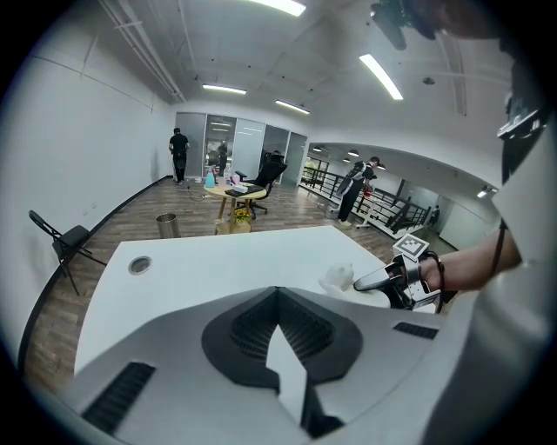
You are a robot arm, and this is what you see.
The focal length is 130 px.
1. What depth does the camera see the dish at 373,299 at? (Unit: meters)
0.215 m
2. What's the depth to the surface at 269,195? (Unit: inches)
146.1 in
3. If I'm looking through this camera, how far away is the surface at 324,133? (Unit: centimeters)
442.1 cm
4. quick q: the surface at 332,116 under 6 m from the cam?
yes
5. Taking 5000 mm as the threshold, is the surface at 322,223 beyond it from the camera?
no
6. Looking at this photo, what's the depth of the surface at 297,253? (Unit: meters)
0.434 m
